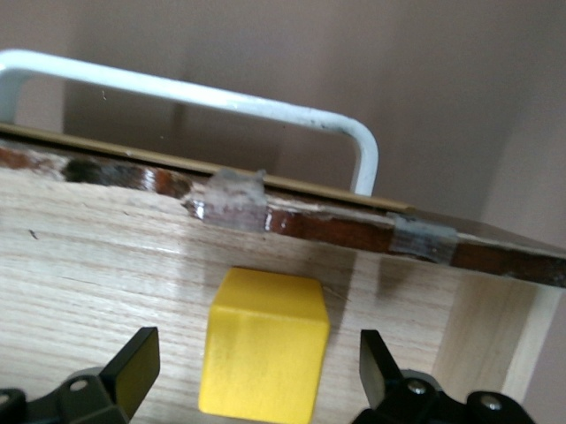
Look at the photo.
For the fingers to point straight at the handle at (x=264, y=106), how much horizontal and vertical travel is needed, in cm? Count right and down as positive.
(0.3, -10.5)

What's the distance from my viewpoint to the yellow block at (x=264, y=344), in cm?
13.7

